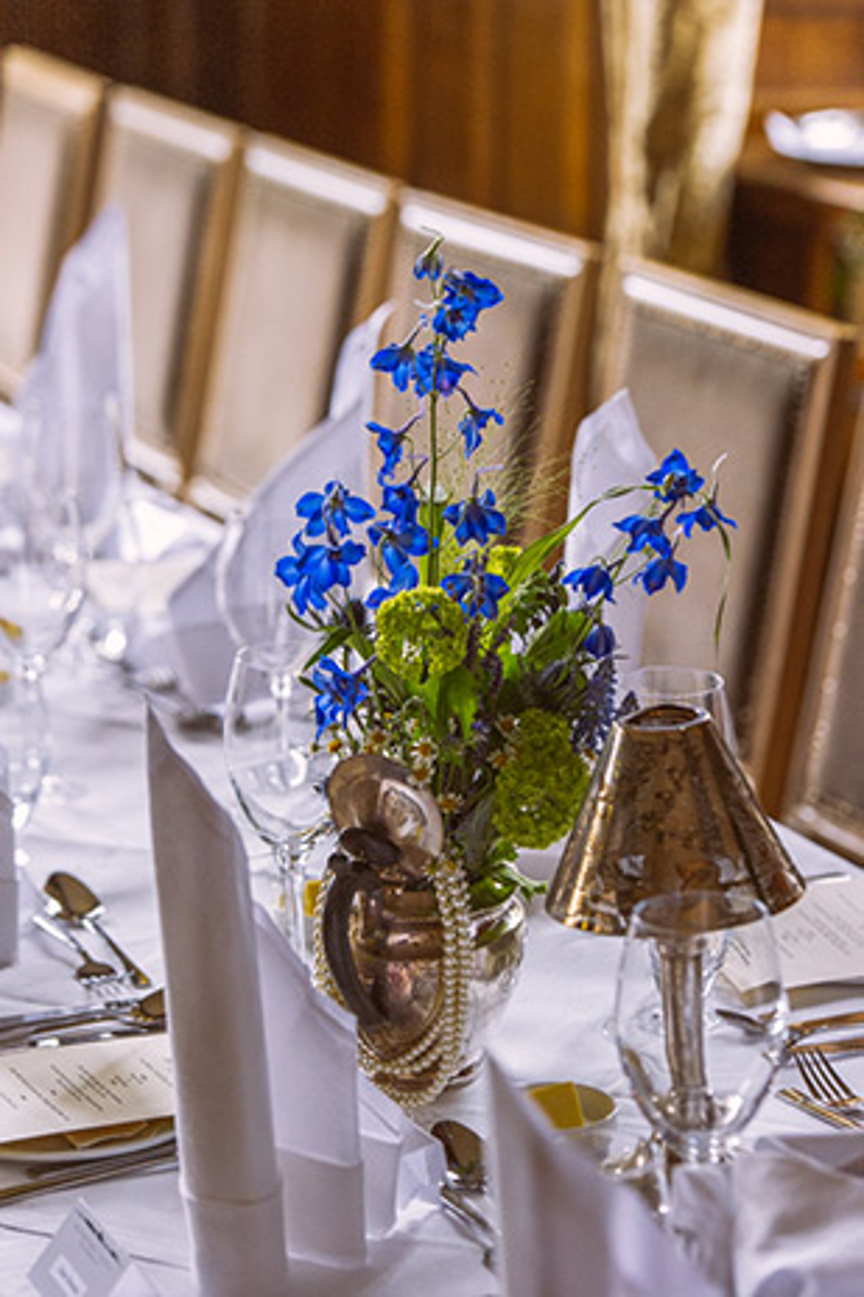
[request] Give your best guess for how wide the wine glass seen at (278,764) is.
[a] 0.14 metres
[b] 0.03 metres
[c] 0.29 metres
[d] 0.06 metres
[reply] d
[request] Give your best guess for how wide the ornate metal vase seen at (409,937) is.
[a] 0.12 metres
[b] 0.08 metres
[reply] a
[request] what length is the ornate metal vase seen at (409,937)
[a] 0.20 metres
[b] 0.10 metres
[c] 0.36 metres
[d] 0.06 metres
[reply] a
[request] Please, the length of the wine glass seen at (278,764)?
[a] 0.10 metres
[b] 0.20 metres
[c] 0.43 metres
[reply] b
